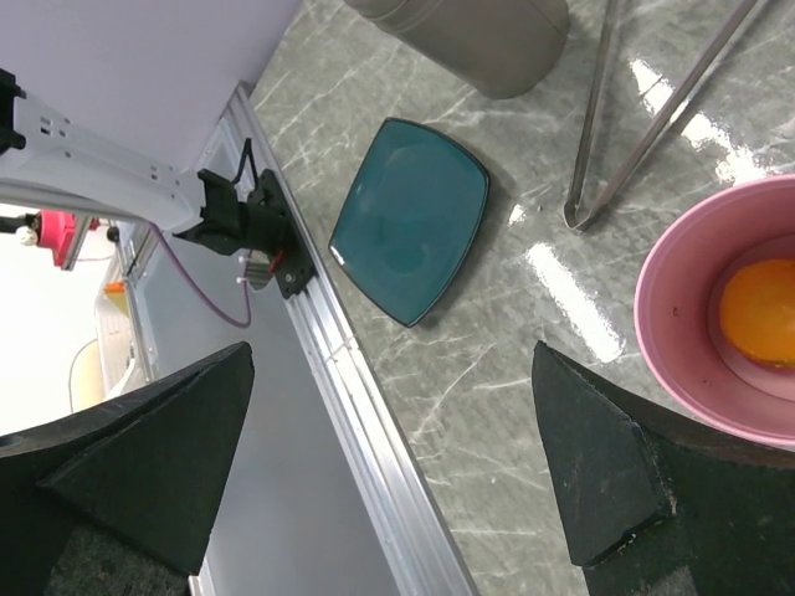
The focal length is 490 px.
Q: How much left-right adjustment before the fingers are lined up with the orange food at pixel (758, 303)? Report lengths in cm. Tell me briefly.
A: Close to 20.9 cm to the right.
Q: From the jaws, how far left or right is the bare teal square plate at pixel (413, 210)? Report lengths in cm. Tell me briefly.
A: About 0.9 cm to the right.
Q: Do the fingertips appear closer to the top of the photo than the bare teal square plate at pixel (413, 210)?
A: No.
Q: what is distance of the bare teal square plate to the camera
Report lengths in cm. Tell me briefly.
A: It's 50.6 cm away.
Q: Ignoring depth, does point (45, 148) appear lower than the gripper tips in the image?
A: No.
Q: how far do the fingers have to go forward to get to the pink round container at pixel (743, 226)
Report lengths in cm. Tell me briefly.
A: Approximately 10.3 cm.
